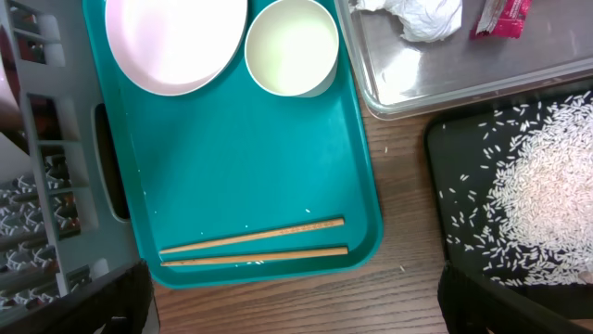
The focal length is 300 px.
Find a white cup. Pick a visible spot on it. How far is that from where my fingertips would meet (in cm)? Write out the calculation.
Where the fingertips would meet: at (293, 276), depth ≈ 9.5 cm
White cup: at (293, 40), depth ≈ 24.1 cm
Forward = object depth - fingertip depth = 24.1 - 9.5 = 14.6 cm
Right of the fingertips ≈ 0.0 cm
Down from the fingertips ≈ -13.5 cm
Straight-line distance = √(forward² + right² + down²) = √(14.6² + 0.0² + (-13.5)²) = 19.9 cm
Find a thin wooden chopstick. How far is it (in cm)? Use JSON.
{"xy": [320, 225], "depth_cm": 32.7}
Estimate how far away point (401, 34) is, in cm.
29.0
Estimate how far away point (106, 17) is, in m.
0.36
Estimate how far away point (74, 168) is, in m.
0.34
